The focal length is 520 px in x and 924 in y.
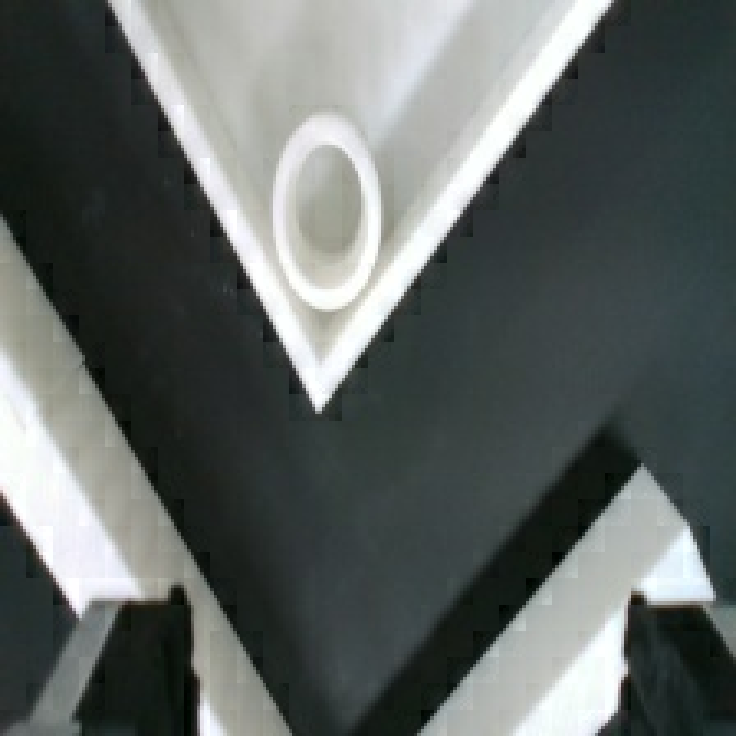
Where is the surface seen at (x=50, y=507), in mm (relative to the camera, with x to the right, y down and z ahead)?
(-102, 26, 164)

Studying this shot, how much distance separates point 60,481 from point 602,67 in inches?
7.56

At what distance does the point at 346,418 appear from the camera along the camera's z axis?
0.633 ft

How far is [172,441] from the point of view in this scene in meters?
0.191

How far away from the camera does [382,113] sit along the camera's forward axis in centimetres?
17.3

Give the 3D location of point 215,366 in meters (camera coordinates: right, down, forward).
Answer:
(-0.057, 0.001, 0.187)

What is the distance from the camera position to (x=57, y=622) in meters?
0.202

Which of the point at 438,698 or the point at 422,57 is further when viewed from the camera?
the point at 438,698

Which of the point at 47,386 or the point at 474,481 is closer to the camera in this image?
the point at 47,386

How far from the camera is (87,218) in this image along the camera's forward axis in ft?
0.577

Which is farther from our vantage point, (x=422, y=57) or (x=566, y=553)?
(x=566, y=553)

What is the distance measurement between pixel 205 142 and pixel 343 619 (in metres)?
0.117

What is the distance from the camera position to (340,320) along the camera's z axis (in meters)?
0.157

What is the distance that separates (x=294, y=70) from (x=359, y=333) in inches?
2.18

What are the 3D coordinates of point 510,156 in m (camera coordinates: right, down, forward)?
(0.048, -0.040, 0.180)

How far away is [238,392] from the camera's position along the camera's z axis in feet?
0.620

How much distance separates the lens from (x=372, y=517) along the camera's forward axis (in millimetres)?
200

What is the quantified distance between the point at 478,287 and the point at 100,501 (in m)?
0.134

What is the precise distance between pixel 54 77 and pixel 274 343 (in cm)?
8.5

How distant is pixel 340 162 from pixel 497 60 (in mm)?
55

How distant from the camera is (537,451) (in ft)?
0.652
